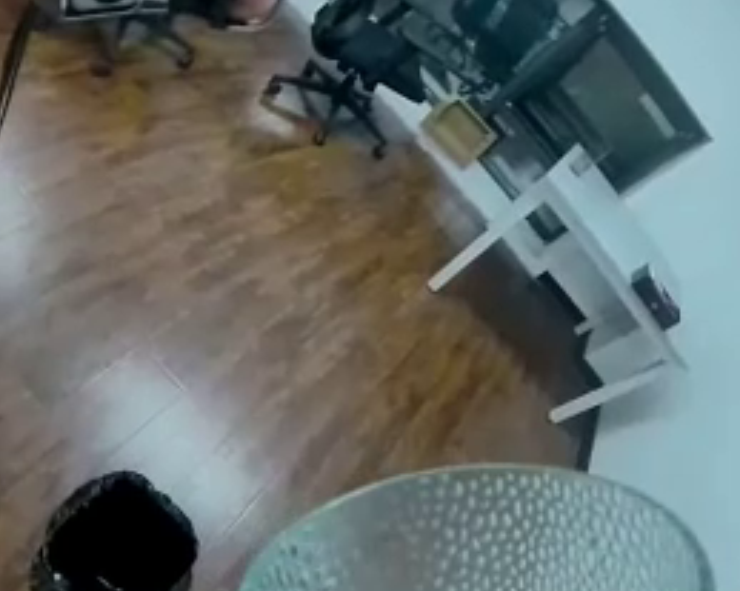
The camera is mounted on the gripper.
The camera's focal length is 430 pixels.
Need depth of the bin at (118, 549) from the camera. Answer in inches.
Approximately 28.7 inches.

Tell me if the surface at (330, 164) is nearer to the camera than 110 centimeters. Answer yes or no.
No.

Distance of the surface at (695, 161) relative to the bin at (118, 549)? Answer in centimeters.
Approximately 254.1 centimeters.

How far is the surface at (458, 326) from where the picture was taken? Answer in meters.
Approximately 1.830 meters.

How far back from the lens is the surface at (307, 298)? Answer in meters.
Approximately 1.499 meters.

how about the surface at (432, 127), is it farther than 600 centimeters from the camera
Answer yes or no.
No.

